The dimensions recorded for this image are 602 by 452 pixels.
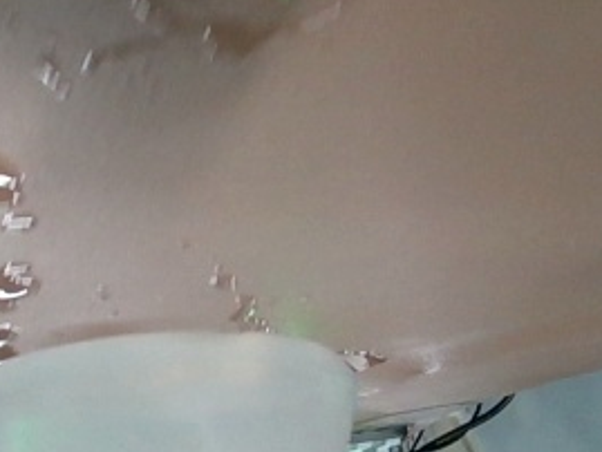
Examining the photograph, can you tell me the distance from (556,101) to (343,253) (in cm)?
14.3

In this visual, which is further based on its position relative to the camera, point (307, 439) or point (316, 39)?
point (316, 39)

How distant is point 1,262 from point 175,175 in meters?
0.091

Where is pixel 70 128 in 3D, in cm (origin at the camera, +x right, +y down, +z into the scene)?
(-6.5, -2.7, 24.0)

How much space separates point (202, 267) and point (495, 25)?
0.616ft

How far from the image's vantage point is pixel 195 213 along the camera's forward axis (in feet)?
1.054

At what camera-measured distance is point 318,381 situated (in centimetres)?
13.5

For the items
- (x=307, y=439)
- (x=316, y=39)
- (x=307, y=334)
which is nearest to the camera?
(x=307, y=439)

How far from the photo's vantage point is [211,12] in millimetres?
203

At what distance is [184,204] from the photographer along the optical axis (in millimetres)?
310

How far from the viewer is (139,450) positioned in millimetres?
119

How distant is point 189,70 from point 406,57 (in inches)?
2.38

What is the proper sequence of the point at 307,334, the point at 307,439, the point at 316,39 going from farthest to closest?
the point at 307,334 > the point at 316,39 > the point at 307,439

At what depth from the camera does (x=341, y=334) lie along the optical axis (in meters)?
0.592

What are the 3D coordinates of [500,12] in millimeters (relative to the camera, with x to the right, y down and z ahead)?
(51, -55, 233)

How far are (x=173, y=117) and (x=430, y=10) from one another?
76 millimetres

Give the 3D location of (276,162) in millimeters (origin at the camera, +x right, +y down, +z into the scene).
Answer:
(-9, -21, 292)

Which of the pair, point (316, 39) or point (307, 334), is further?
point (307, 334)

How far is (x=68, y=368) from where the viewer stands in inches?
4.77

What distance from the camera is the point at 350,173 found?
31.5cm

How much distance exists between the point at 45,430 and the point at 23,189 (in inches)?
6.37

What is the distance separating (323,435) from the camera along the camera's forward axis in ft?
0.440

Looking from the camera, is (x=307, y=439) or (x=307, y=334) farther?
(x=307, y=334)
